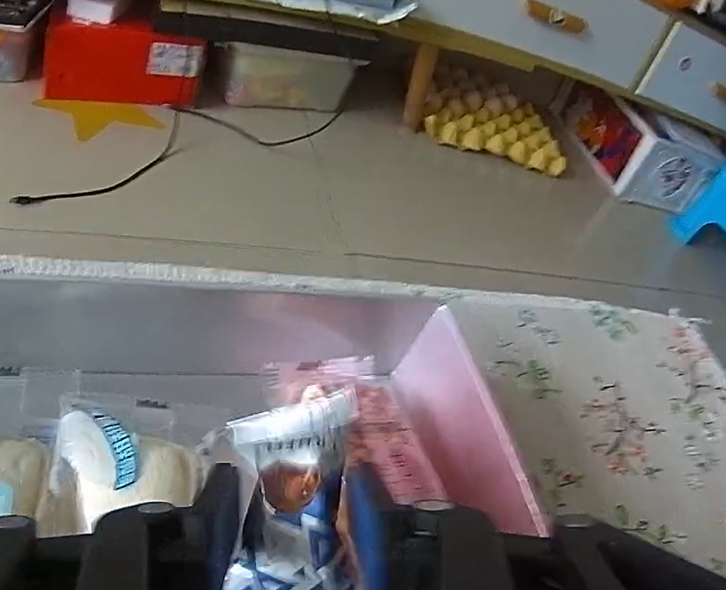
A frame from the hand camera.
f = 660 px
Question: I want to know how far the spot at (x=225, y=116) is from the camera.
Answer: The spot at (x=225, y=116) sits about 94.1 cm away.

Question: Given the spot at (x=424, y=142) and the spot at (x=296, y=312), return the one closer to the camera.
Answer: That would be the spot at (x=296, y=312).

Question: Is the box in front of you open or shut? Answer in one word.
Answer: Open

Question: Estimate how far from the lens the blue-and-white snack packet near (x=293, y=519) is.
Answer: The blue-and-white snack packet near (x=293, y=519) sits about 13.4 cm away.

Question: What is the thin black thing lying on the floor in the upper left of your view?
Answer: It is a black cable with a plug at its end.

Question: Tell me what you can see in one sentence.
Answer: Your dark gripper fingers are over a pink-sided box of wrapped packages on a floral cloth, with a floor beyond where containers, a cable and yellow egg trays sit near a cabinet with drawers.

